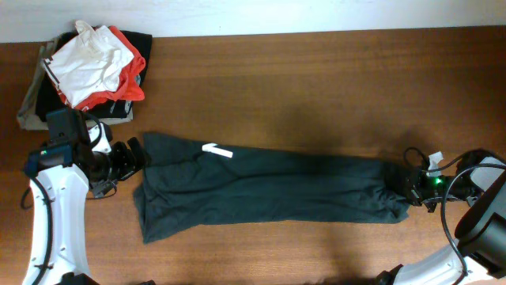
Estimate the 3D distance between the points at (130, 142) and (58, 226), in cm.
30.0
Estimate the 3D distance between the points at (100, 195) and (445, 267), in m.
0.64
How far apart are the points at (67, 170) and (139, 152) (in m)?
0.22
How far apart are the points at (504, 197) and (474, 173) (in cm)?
20.4
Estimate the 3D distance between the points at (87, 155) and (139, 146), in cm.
16.1
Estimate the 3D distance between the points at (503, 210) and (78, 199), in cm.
58.3
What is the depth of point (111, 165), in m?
0.67
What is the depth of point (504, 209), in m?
0.49
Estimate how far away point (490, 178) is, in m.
0.62
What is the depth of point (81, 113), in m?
0.64
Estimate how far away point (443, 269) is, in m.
0.57
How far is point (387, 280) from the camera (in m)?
0.70
